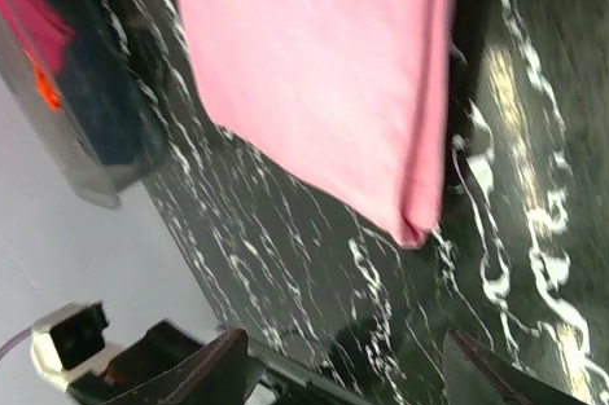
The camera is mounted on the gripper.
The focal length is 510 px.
Could you work out how far sideways the hand needs to shift to line up with the pink cloth at (320, 53)? Use cm. Count right as positive.
Answer:
-1.3
How far forward, along the gripper's axis, is the pink cloth at (320, 53) from the tips of the jaws? Use cm.
Answer:
18.1
